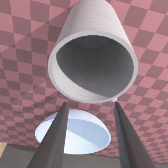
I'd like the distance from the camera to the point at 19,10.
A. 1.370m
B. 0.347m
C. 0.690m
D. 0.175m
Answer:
D
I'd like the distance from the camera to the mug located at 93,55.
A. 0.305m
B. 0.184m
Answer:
B
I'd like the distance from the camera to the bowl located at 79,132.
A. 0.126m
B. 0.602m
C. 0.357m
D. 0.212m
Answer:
C
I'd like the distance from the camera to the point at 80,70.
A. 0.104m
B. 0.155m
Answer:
B
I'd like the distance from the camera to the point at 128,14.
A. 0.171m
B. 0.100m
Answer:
A
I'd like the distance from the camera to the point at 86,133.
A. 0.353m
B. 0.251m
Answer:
A
